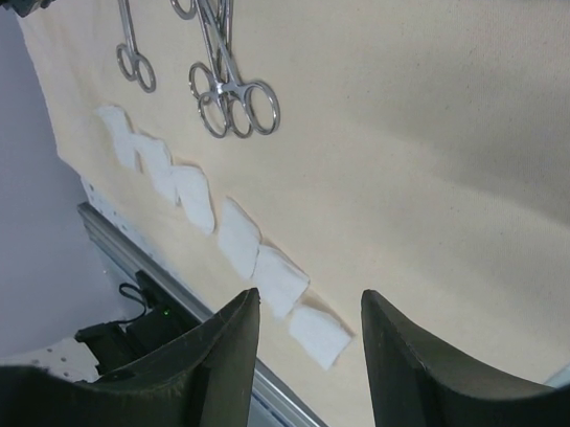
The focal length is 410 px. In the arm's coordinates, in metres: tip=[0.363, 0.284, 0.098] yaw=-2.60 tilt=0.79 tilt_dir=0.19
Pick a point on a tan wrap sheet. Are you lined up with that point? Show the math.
Tan wrap sheet: pixel (448, 169)
Where the gripper would land if lowered vertically: (429, 212)
Error right in the image ~ 0.006 m
Error up in the image ~ 0.025 m
Image right, in the arm's axes = (cos(yaw), sin(yaw)) = (cos(-2.60), sin(-2.60)) = (-0.857, -0.516)
Image up, in the arm's axes = (-sin(yaw), cos(yaw)) = (0.516, -0.857)
Move = error right * image right + error up * image up = 0.006 * (-0.857, -0.516) + 0.025 * (0.516, -0.857) = (0.008, -0.025) m
New position = tip + move = (0.363, 0.284) + (0.008, -0.025) = (0.371, 0.259) m
Distance to move = sqrt(0.008**2 + (-0.025)**2) = 0.026 m
Lined up (within 0.02 m)? 0.026 >= 0.02, so no
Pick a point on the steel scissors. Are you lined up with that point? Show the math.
Steel scissors: pixel (128, 50)
Where the gripper would land if lowered vertically: (429, 212)
Error right in the image ~ -0.273 m
Error up in the image ~ 0.038 m
Image right, in the arm's axes = (cos(yaw), sin(yaw)) = (cos(-2.60), sin(-2.60)) = (-0.857, -0.516)
Image up, in the arm's axes = (-sin(yaw), cos(yaw)) = (0.516, -0.857)
Move = error right * image right + error up * image up = -0.273 * (-0.857, -0.516) + 0.038 * (0.516, -0.857) = (0.254, 0.108) m
New position = tip + move = (0.363, 0.284) + (0.254, 0.108) = (0.617, 0.392) m
Distance to move = sqrt(0.254**2 + 0.108**2) = 0.276 m
Lined up (within 0.02 m)? 0.276 >= 0.02, so no
